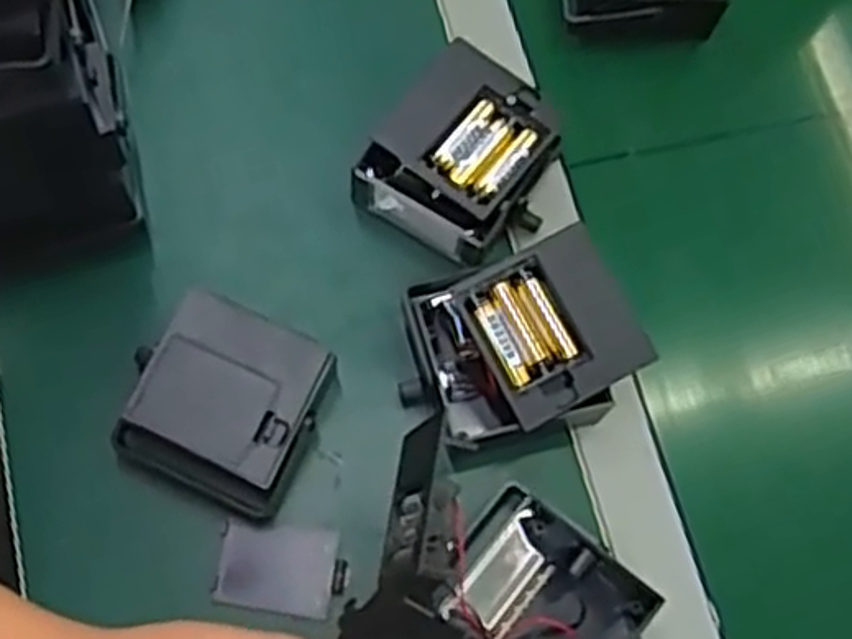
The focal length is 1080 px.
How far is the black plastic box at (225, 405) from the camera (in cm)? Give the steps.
Edge pixels: (137, 356), (308, 436)
Real size ≈ 9.8 cm
Size in the image = sqrt((308 - 137)^2 + (436 - 356)^2) = 189 px
Distance from the camera = focal length * real size / size in the image = 1080 * 9.8 / 189 = 56.0 cm
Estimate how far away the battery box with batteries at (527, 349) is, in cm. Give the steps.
Edge pixels: (401, 398), (631, 306)
Real size ≈ 12.9 cm
Size in the image = sqrt((631 - 401)^2 + (398 - 306)^2) = 248 px
Distance from the camera = focal length * real size / size in the image = 1080 * 12.9 / 248 = 56.2 cm
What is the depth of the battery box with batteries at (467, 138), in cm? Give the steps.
Edge pixels: (514, 74), (402, 232)
Real size ≈ 10.8 cm
Size in the image = sqrt((514 - 402)^2 + (232 - 74)^2) = 194 px
Distance from the camera = focal length * real size / size in the image = 1080 * 10.8 / 194 = 60.1 cm
